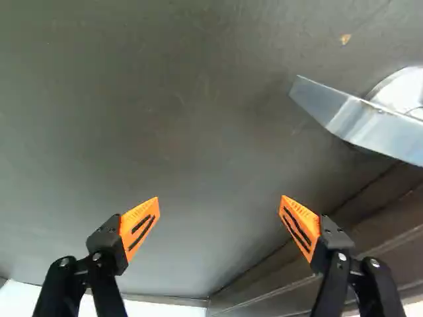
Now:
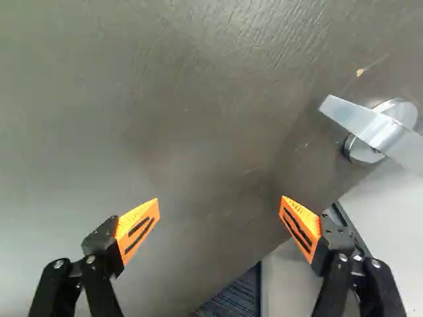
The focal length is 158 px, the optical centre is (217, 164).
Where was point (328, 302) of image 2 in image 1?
on the gripper
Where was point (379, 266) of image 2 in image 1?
on the gripper
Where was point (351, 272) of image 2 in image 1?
on the gripper
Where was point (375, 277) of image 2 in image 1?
on the gripper
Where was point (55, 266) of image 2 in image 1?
on the gripper
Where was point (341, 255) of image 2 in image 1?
on the gripper
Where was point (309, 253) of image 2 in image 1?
on the gripper
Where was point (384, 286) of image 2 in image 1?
on the gripper
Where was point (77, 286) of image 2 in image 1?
on the gripper
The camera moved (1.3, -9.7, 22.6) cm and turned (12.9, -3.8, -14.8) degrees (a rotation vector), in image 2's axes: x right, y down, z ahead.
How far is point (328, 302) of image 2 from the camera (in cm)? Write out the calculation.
Same point in image 1: it moves with the camera, so can't triangulate
Depth ≈ 8.0 cm
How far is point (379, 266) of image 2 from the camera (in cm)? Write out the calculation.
Same point in image 1: it moves with the camera, so can't triangulate
Depth ≈ 9.5 cm
